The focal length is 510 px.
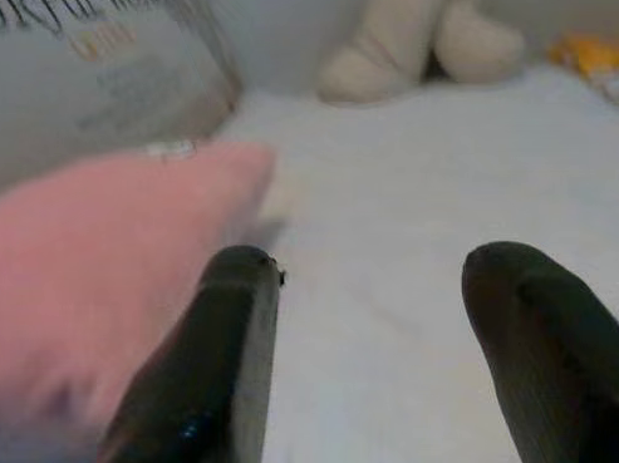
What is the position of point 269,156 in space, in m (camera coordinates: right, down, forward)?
(-0.045, -0.082, 0.574)

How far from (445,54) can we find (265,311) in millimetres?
1106

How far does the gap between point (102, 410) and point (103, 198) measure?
0.197 metres

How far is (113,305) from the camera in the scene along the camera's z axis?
0.318 meters

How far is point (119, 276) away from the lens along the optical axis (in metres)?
0.340

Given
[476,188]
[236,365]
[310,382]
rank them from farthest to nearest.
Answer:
[476,188] > [310,382] > [236,365]

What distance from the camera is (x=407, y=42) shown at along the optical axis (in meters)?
1.065

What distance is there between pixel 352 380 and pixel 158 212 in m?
0.198

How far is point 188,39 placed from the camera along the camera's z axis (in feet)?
3.543

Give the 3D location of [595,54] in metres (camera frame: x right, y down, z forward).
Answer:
(0.627, -0.388, 1.096)

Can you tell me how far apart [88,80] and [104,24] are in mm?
144

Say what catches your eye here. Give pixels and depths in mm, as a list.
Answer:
- pink pillow [74, 281]: 321 mm

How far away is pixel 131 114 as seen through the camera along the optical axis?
791 mm

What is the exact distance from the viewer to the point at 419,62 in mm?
1103

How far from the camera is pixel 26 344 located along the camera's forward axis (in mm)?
277

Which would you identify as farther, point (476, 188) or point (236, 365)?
point (476, 188)

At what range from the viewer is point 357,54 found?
3.537 ft

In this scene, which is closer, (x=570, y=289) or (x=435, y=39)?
(x=570, y=289)
